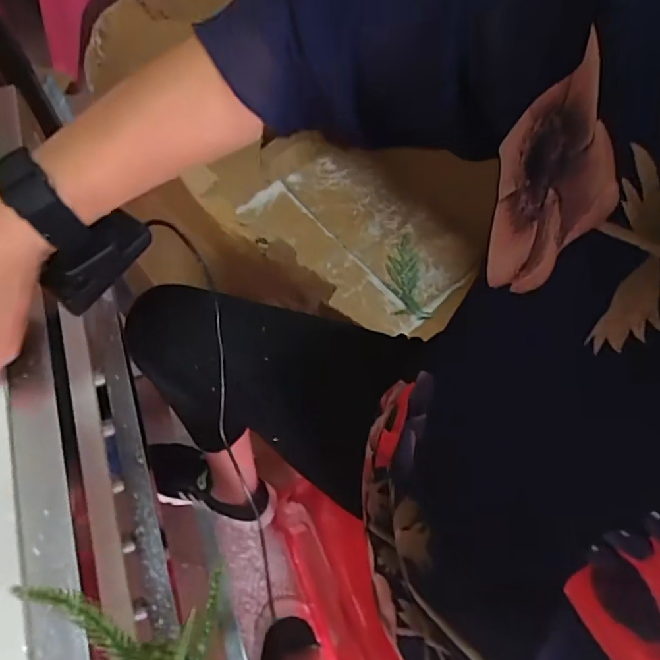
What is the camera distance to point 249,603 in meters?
0.964

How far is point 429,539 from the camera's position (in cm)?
31.6

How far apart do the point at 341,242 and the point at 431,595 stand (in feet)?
3.579

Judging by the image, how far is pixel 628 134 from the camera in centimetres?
18.4

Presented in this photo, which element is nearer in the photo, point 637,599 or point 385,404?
point 637,599

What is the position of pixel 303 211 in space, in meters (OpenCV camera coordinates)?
(-0.070, -0.308, 1.336)

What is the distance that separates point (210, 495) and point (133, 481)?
0.336 meters

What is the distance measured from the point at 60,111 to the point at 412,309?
923mm

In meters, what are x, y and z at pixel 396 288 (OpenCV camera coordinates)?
(0.157, -0.099, 1.249)

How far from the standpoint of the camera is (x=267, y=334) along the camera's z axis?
1.802 ft

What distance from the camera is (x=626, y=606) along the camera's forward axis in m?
0.201

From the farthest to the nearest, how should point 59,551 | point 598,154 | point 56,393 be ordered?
point 56,393 > point 59,551 > point 598,154

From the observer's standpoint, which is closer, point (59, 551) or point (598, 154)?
point (598, 154)

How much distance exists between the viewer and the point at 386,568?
1.220ft

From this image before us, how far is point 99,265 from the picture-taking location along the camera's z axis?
0.309 m

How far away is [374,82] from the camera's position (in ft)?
0.923

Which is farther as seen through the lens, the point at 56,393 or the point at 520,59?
the point at 56,393

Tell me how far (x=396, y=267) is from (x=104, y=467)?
0.892m

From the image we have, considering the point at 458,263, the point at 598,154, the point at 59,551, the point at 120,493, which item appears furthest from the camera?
the point at 458,263

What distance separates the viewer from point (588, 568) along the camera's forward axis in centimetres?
21.4

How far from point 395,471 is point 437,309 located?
0.901 m

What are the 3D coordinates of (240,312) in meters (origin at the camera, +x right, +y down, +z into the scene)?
(-0.096, -0.019, 0.553)

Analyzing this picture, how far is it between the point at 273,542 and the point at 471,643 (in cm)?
77.2
